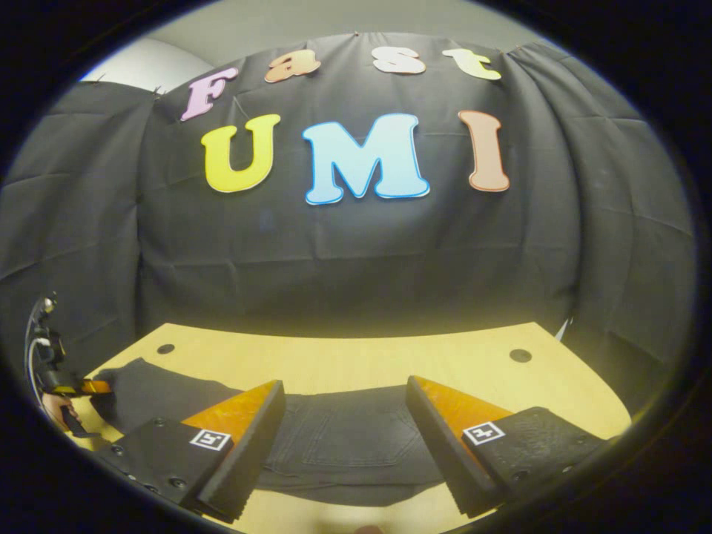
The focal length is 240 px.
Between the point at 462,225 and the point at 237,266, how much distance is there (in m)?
0.707

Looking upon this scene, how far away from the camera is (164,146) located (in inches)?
27.26

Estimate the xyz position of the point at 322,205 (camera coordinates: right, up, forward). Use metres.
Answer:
(-0.092, 0.201, 0.669)

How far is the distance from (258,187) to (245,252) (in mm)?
242

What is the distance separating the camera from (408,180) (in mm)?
616

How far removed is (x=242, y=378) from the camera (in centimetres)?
41.7

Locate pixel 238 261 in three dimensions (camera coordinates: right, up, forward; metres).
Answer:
(-0.385, 0.029, 0.743)

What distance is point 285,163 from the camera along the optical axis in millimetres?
659

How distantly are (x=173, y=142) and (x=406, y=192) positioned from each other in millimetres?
976

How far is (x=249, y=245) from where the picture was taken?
2.383 feet

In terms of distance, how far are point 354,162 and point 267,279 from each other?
0.482m

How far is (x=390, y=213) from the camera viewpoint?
646 millimetres

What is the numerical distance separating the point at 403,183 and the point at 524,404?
2.074 feet

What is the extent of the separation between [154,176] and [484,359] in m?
1.364

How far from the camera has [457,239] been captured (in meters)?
0.634

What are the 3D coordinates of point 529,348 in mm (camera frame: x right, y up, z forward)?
(413, -200, 434)

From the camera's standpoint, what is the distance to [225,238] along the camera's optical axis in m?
0.733

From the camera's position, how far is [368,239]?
0.670 m
